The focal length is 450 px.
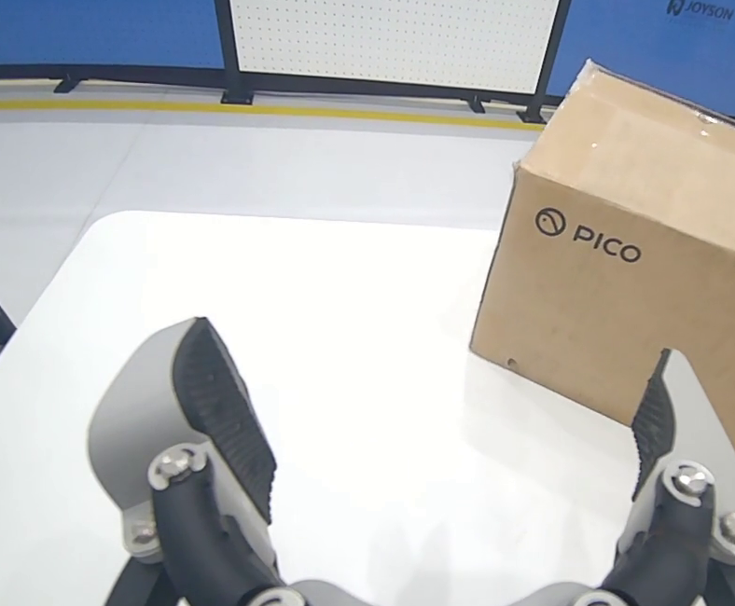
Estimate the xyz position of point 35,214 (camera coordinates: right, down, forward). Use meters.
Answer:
(-0.999, -0.265, 1.479)

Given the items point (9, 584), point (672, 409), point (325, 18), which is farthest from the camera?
point (325, 18)

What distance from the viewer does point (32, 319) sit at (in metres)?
0.382

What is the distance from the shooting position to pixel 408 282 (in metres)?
0.418

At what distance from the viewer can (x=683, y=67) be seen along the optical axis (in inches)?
84.07

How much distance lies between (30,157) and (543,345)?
6.570ft

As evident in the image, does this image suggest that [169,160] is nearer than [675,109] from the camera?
No

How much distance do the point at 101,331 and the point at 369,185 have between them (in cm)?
143.9

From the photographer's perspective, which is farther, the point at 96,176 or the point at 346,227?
the point at 96,176

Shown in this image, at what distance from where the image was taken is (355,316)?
0.388m

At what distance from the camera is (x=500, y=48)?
81.96 inches

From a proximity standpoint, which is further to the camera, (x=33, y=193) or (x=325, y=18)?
(x=325, y=18)

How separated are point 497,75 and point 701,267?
7.506 feet

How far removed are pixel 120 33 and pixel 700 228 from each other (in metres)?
2.383

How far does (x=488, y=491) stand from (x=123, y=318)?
31.3 centimetres

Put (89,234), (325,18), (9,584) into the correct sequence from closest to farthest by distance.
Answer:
(9,584) < (89,234) < (325,18)

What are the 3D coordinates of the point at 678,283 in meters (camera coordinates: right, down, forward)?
(0.173, -0.012, 0.227)

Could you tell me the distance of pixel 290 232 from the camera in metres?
0.463

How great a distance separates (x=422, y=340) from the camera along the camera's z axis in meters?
0.370

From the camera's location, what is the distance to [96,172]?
167.4cm

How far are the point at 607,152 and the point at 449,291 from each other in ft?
0.633

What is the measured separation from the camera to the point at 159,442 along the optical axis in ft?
0.283

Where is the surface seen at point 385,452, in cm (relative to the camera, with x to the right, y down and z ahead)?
(1.2, 10.1, 29.9)
